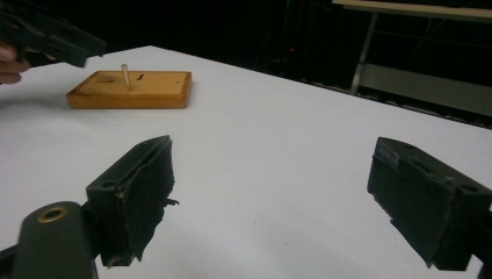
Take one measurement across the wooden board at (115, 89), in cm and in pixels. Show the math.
Actual span ≈ 17.4 cm
Endpoints: (73, 89), (189, 89)
Span in pixels = 189 - 73 = 116 px
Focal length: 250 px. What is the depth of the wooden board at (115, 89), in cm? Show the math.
Depth = focal length · actual span / span in pixels = 250 · 17.4 / 116 = 37.5 cm
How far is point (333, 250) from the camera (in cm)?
19.5
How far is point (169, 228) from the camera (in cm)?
20.7
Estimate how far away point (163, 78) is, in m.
0.436
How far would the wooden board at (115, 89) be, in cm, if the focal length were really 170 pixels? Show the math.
Depth = focal length · actual span / span in pixels = 170 · 17.4 / 116 = 25.5 cm
